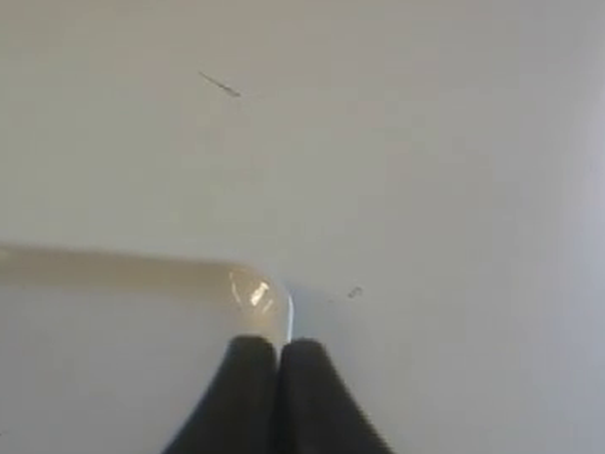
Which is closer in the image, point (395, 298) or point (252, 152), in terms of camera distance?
point (395, 298)

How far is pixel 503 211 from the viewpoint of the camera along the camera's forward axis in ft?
1.362

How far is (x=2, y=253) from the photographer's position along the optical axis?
379 mm

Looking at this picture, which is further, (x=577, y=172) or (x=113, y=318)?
(x=577, y=172)

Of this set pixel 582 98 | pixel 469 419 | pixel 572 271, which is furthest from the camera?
pixel 582 98

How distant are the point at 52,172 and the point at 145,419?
173 millimetres

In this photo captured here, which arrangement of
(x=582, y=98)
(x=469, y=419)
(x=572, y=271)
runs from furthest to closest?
(x=582, y=98) > (x=572, y=271) > (x=469, y=419)

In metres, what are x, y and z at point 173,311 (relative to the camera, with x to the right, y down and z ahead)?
(-0.055, 0.036, 0.356)

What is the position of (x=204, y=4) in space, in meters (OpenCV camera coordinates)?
(-0.072, -0.163, 0.597)

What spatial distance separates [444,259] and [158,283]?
0.131 meters

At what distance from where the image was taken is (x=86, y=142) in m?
0.454

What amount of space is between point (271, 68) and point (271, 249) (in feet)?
0.574

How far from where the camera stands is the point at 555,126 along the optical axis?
1.561ft

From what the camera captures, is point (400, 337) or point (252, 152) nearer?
point (400, 337)

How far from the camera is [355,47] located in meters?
0.548

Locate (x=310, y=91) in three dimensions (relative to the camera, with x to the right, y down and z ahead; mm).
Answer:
(5, -83, 502)

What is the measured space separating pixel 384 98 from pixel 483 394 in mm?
222

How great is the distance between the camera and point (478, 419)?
31.8cm

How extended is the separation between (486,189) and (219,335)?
167 mm

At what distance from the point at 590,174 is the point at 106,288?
10.06 inches

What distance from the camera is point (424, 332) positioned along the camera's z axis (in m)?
0.351

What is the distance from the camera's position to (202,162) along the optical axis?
44.3cm

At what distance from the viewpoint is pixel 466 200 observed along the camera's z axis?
1.383 ft
